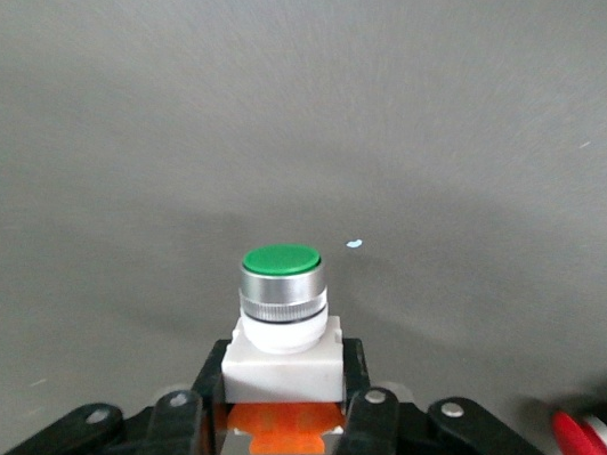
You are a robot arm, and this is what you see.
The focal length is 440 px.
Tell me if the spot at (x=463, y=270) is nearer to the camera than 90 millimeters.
no
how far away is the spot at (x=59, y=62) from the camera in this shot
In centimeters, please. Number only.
19.1
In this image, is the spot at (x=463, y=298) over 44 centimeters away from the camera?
no
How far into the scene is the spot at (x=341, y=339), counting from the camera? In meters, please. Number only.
0.148
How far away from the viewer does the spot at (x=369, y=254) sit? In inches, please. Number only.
8.1
